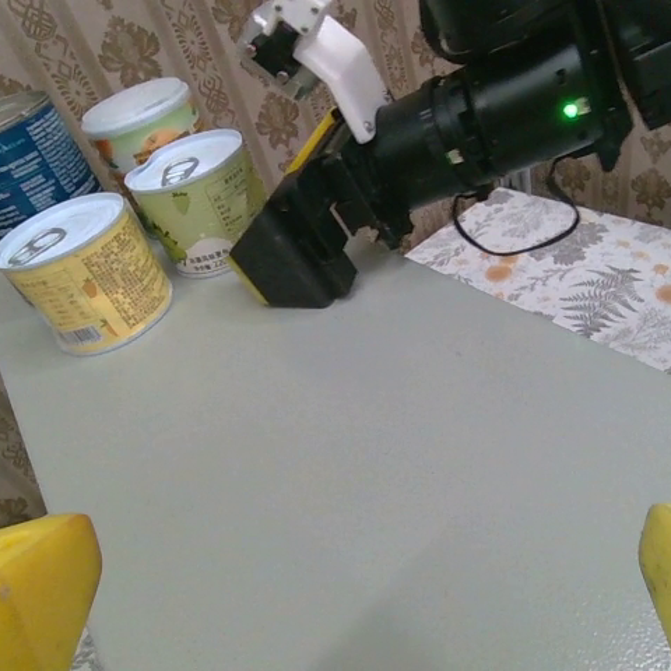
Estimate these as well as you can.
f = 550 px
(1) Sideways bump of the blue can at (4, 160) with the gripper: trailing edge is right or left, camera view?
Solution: right
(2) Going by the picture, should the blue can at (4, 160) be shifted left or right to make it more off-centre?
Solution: left
